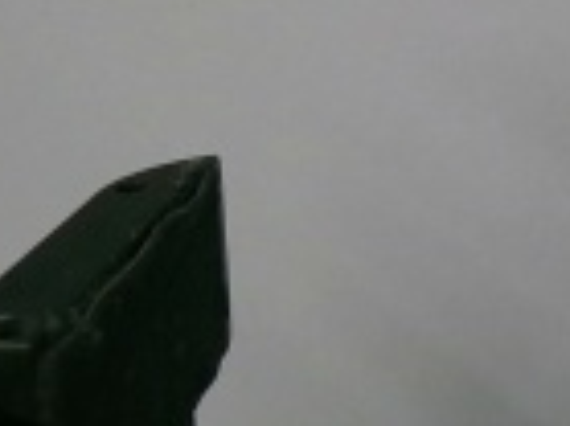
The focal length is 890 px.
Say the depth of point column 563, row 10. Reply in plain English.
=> Close to 18.8 centimetres.
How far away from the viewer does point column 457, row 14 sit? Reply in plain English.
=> Looks like 20.0 centimetres.
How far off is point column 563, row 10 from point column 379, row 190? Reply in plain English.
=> Just about 5.8 centimetres.
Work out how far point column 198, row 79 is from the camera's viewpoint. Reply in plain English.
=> Depth: 22.3 centimetres.
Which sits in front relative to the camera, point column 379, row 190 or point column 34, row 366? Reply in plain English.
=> Point column 34, row 366 is closer to the camera.
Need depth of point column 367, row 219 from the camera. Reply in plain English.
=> I'd estimate 18.0 centimetres.
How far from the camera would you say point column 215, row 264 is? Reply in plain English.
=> 9.3 centimetres.
